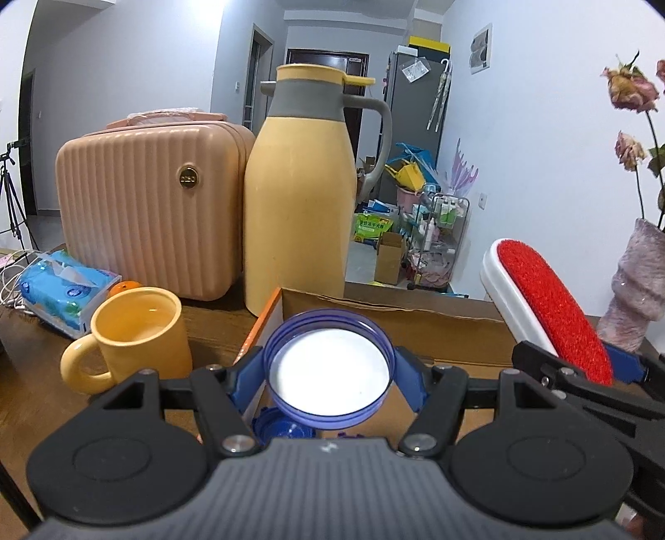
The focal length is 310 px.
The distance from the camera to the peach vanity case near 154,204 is 0.332 m.
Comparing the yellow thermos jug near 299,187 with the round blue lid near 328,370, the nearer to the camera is the round blue lid.
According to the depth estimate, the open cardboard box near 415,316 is 0.335 m from the camera.
